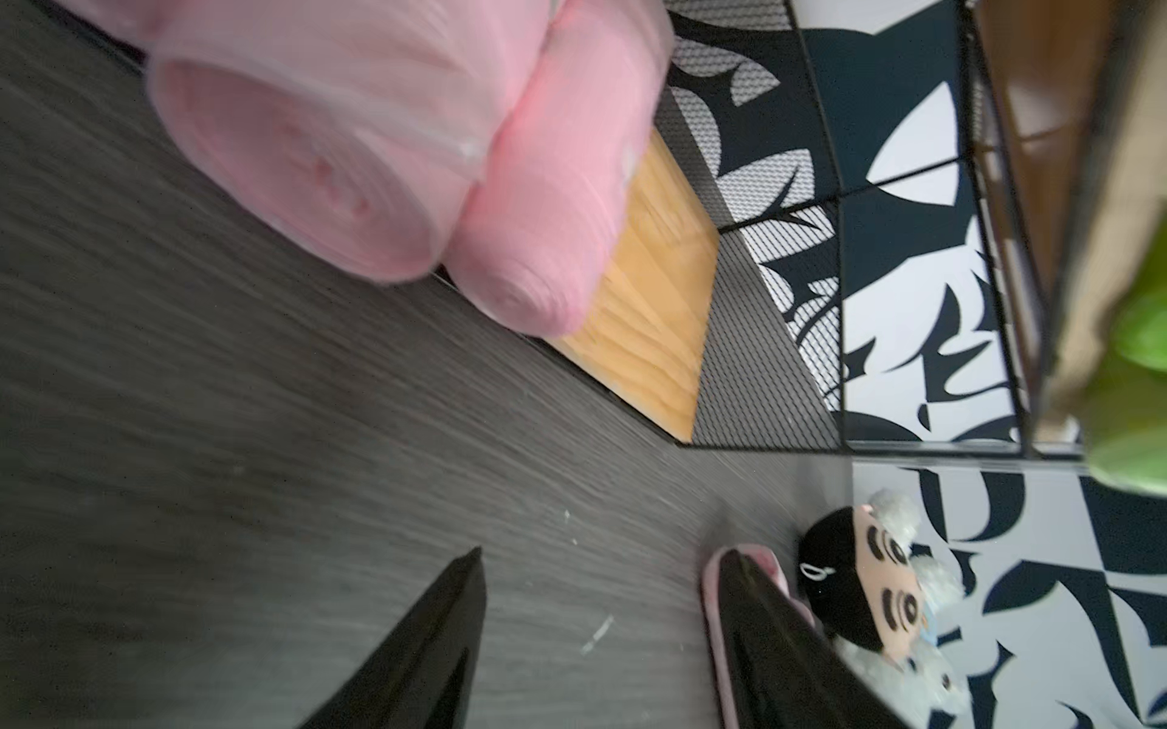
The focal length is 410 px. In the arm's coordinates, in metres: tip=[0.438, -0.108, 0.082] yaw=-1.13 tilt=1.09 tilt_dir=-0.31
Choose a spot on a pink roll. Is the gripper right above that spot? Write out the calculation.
Pink roll: at (537, 234)
Going straight down, the gripper lands at: (443, 546)
Offset right in the image ≈ -0.016 m (as if seen from straight overhead; perspective puts the point's pixel right of the landing spot)
Offset up in the image ≈ 0.078 m
Image right, in the arm's axes = (cos(yaw), sin(yaw)) = (cos(-1.13), sin(-1.13)) = (0.427, -0.904)
Image up, in the arm's axes = (-sin(yaw), cos(yaw)) = (0.904, 0.427)
Move = offset right · image right + offset up · image up = -0.016 · (0.427, -0.904) + 0.078 · (0.904, 0.427) = (0.064, 0.048) m
Target = tip + move = (0.438, -0.108) + (0.064, 0.048) = (0.502, -0.060) m
Length of the move = √(0.064² + 0.048²) = 0.080 m
Lined up (within 0.02 m)? 0.080 ≥ 0.02, so no
